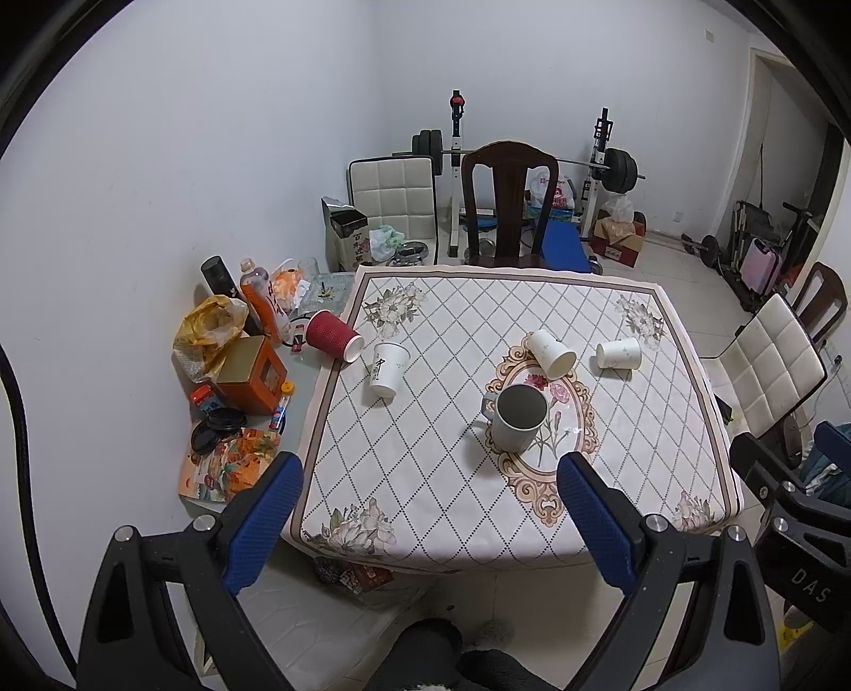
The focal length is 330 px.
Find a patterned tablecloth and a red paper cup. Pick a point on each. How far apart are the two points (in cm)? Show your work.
Patterned tablecloth: at (452, 479), depth ≈ 51.8 cm
Red paper cup: at (334, 335), depth ≈ 65.0 cm
Gap across the image ≈ 34.0 cm
Depth gap = 65.0 - 51.8 = 13.2 cm
Total distance = √(gap across the image² + depth gap²) = √(34.0² + 13.2²) = 36.5 cm
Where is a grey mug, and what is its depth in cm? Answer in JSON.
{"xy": [517, 419], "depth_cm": 50.0}
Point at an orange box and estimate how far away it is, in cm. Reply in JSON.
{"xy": [250, 375], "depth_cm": 53.5}
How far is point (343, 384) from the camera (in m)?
0.654
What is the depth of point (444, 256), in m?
2.113
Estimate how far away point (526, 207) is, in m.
1.993
